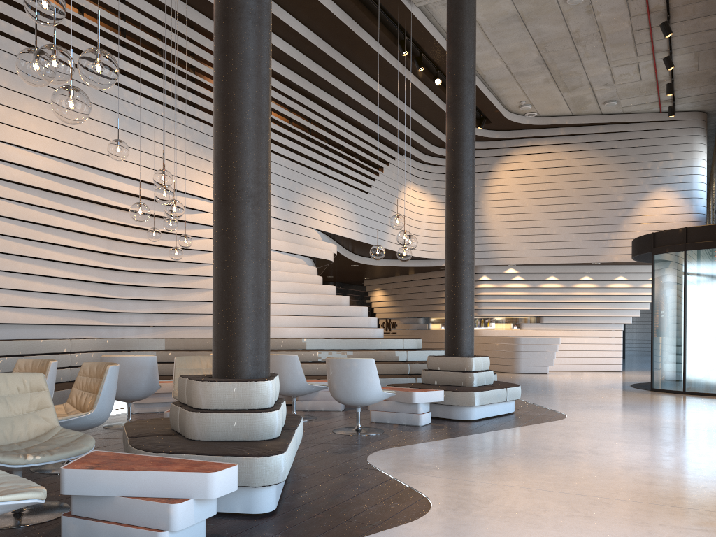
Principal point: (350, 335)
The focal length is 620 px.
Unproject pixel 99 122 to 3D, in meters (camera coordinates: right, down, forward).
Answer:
(-2.89, -2.45, 7.10)

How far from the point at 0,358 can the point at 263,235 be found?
159 inches

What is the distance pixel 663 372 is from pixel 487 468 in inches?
291

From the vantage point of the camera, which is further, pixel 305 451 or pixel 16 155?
pixel 16 155

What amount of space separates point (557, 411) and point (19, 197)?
265 inches

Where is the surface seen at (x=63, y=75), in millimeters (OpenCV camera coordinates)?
(-1282, -1162, 2756)

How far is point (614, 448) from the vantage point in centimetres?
540

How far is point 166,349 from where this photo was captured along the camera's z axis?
348 inches

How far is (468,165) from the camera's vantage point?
776 cm

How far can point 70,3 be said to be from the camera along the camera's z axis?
6.93m

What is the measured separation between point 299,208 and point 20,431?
7745 mm

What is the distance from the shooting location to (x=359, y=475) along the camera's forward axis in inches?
172

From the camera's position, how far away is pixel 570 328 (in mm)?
16260

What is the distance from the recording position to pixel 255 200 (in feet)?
12.9

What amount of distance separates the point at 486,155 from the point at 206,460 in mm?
13750

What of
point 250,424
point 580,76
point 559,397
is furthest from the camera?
point 580,76

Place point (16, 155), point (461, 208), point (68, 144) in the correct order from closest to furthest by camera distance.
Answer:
point (16, 155) → point (68, 144) → point (461, 208)

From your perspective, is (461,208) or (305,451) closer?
(305,451)

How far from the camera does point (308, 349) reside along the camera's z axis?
9.43 metres

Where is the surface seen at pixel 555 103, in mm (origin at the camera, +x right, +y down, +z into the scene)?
(4583, -5180, 13802)

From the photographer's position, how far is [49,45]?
2.72 m

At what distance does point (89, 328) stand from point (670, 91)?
38.5ft
